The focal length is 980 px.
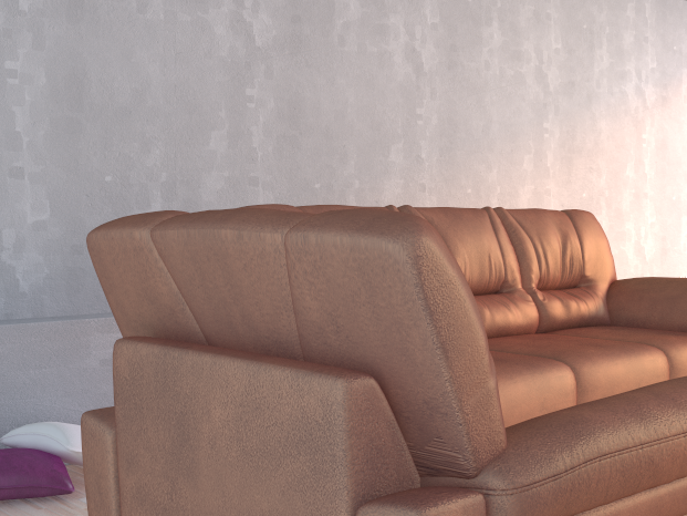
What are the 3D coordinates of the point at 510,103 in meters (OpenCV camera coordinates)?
(0.96, -0.88, 5.54)

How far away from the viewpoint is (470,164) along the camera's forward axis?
210 inches

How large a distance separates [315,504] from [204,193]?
3.06 metres

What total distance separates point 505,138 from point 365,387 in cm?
439

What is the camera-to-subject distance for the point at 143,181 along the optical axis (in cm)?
409

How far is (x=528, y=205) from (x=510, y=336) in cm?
200

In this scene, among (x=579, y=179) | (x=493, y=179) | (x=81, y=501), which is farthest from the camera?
(x=579, y=179)

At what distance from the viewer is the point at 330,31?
4.68m

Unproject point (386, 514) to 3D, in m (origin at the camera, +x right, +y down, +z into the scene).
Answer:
(0.05, 0.32, 1.22)

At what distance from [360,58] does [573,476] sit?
12.2 ft

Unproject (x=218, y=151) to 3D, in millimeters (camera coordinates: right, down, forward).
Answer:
(-539, -464, 4309)

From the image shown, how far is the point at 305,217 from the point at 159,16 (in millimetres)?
2966

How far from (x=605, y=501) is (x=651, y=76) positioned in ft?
18.3

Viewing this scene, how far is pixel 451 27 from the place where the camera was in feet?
17.1

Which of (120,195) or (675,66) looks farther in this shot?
(675,66)

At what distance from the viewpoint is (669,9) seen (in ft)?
21.6

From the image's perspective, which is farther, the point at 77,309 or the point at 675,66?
the point at 675,66

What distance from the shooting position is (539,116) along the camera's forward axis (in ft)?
18.7

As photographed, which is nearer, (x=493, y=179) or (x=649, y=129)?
(x=493, y=179)

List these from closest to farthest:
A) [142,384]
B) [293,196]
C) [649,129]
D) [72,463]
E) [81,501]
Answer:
[142,384], [81,501], [72,463], [293,196], [649,129]

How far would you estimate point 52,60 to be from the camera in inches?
151

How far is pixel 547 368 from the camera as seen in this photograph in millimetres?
3093

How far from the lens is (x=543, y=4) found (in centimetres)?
570
